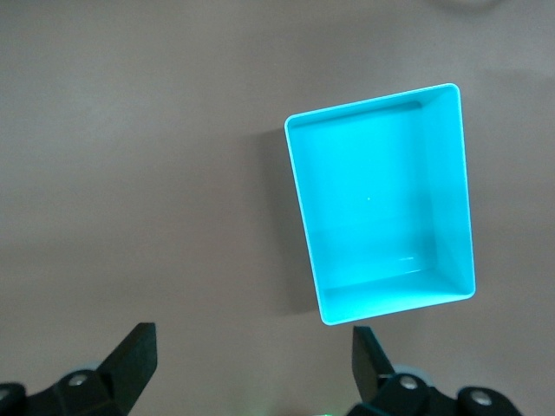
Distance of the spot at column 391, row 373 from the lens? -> 114 mm
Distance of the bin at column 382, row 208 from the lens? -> 585 mm
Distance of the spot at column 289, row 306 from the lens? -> 617 mm
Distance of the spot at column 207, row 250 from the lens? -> 592 mm
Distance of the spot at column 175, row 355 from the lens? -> 632 mm
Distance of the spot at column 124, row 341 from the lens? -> 130 mm
